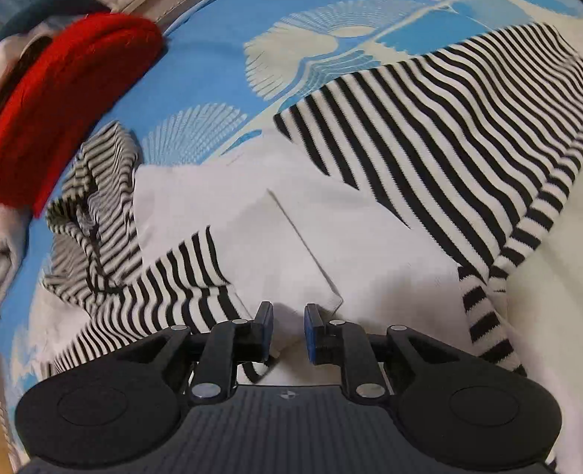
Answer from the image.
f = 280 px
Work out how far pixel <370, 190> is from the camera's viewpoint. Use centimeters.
About 17.0 cm
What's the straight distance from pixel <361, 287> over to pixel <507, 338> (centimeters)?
About 8.7 cm
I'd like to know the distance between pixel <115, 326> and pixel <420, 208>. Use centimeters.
About 28.3 cm
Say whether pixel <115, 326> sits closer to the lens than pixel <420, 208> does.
No
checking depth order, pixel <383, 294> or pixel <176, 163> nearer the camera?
Pixel <383, 294>
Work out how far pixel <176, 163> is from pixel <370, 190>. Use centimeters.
About 22.3 cm
